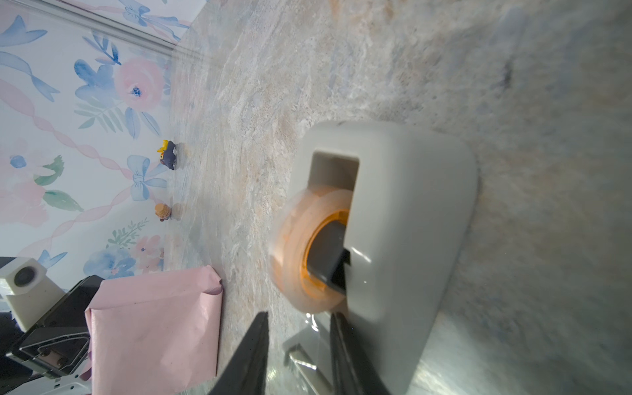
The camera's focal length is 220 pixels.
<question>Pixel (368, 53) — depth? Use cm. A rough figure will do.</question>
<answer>roughly 13 centimeters</answer>
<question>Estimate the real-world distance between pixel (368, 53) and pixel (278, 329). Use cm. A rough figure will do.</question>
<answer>roughly 20 centimeters</answer>
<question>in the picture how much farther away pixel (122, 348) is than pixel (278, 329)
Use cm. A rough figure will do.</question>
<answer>roughly 3 centimeters</answer>
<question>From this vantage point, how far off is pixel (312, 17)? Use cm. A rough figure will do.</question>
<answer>roughly 16 centimeters</answer>
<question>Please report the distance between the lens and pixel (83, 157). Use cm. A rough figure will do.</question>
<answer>roughly 60 centimeters</answer>
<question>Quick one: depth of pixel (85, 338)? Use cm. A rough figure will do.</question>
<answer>roughly 26 centimeters</answer>
